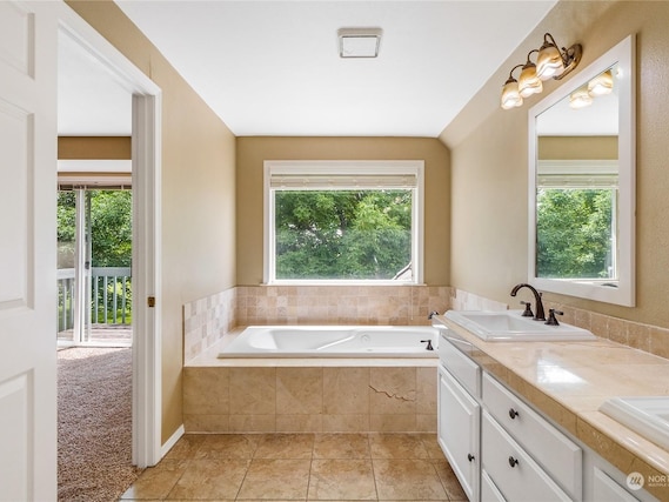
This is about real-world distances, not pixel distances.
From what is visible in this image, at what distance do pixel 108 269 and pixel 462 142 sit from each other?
4539mm

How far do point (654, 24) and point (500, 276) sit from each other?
1.66 m

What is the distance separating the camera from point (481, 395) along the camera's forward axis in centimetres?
154

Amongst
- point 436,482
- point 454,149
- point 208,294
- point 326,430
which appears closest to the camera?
point 436,482

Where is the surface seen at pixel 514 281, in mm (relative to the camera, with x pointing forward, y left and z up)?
(2450, -1146, -195)

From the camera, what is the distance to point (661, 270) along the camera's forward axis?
4.35ft

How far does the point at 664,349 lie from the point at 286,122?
119 inches

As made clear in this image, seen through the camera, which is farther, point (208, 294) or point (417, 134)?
point (417, 134)

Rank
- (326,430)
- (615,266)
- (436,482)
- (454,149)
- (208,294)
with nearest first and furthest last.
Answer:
(615,266) → (436,482) → (326,430) → (208,294) → (454,149)

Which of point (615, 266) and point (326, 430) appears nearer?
point (615, 266)

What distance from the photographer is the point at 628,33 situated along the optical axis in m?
1.44

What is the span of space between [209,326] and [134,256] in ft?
3.55

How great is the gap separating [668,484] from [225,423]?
8.07ft

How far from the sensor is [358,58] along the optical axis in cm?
224

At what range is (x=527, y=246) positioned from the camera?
2.28 metres

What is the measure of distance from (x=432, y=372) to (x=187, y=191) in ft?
6.75

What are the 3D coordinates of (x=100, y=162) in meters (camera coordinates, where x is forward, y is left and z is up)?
(4.20, 2.54, 0.96)

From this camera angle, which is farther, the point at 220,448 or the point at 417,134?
the point at 417,134

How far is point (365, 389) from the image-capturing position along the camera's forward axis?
2.58 metres

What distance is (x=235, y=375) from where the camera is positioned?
2583 mm

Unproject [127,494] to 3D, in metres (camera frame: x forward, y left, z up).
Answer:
(1.94, 1.04, -1.22)

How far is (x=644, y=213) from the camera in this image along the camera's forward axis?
4.56 ft

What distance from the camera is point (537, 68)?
1776 millimetres
